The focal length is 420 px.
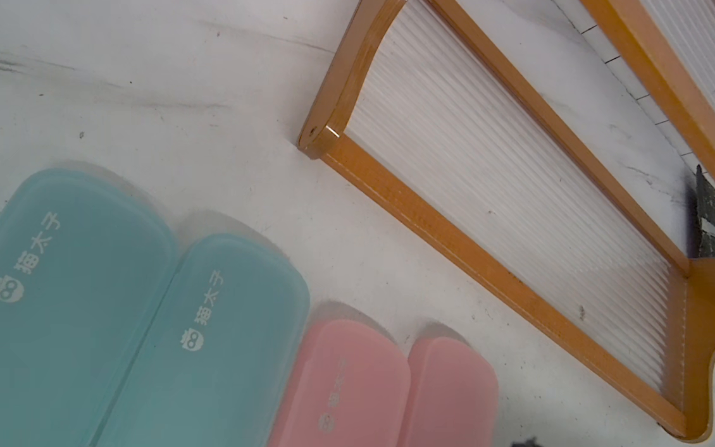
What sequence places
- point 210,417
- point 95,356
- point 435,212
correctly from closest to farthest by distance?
point 95,356
point 210,417
point 435,212

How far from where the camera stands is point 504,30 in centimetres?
44.2

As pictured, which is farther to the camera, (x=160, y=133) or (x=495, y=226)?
(x=495, y=226)

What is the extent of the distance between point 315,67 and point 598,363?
0.33m

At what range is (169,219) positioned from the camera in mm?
209

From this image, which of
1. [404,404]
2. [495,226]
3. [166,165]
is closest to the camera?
[166,165]

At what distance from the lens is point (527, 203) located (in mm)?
401

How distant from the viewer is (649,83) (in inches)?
8.19

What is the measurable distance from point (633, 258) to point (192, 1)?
494 millimetres

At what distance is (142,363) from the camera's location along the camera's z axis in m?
0.18

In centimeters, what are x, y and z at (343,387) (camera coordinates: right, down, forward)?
(-0.9, 8.6, 24.2)

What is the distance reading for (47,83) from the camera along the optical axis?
180 millimetres

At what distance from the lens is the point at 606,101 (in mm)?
560

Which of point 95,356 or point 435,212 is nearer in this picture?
point 95,356

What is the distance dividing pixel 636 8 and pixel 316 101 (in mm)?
160

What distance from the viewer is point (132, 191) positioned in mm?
199

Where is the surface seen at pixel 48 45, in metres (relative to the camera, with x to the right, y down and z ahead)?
(-0.148, -0.080, 0.183)

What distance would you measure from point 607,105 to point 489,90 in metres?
0.24

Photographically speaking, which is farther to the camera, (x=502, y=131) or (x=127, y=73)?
(x=502, y=131)

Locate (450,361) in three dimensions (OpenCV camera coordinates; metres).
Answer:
(0.059, 0.087, 0.301)

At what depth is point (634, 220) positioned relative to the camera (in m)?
0.51

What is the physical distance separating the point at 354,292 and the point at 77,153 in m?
0.17

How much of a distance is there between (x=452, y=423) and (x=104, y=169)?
0.842ft
